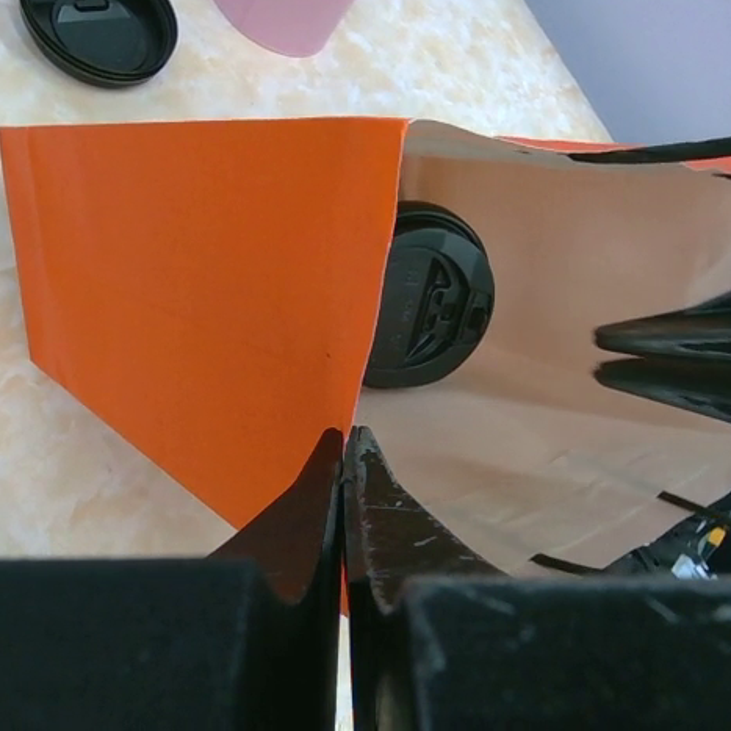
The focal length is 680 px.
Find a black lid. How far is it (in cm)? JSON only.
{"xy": [102, 22], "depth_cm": 41.9}
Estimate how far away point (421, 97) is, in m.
0.59
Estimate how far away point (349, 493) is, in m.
0.11
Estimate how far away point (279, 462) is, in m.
0.16
